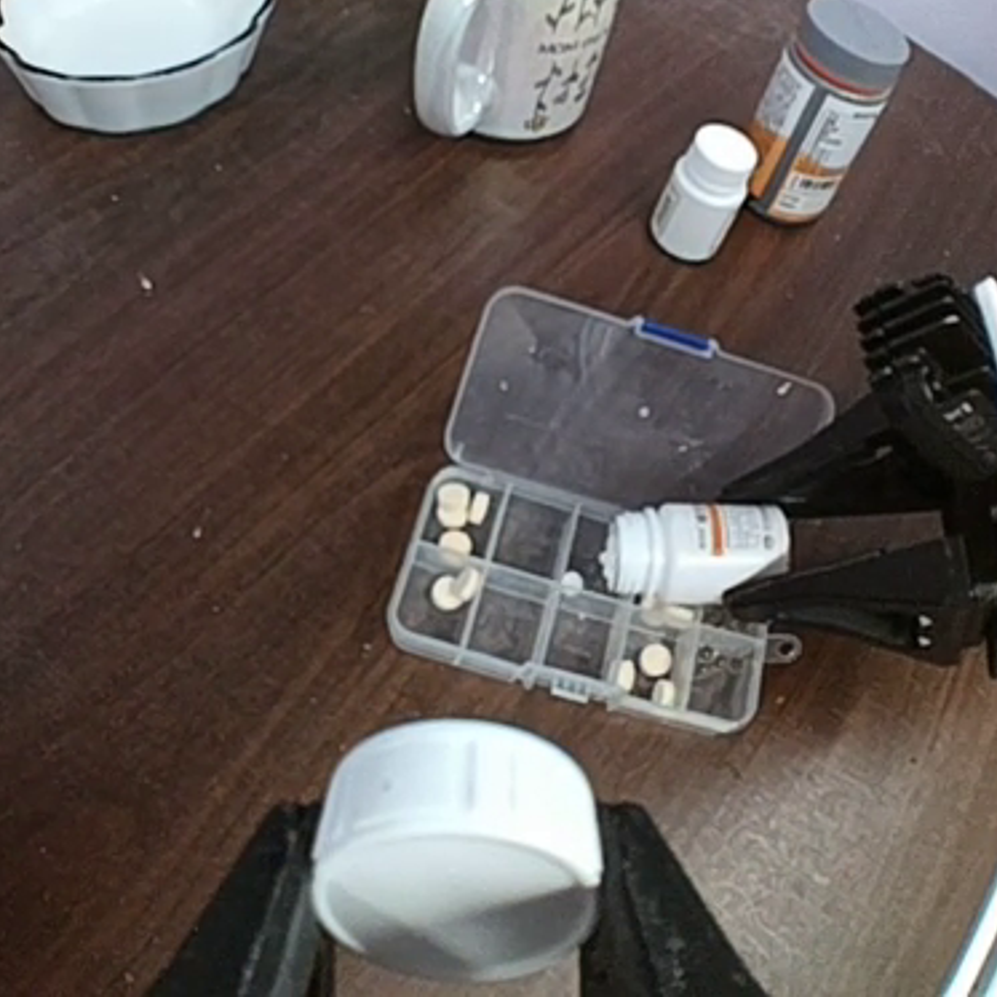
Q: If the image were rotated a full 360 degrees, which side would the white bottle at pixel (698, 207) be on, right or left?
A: right
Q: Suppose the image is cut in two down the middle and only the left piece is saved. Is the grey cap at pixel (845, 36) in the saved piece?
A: no
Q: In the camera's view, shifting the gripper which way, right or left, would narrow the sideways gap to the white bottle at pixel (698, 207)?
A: right
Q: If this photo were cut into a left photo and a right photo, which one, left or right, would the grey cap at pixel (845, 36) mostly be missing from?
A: left
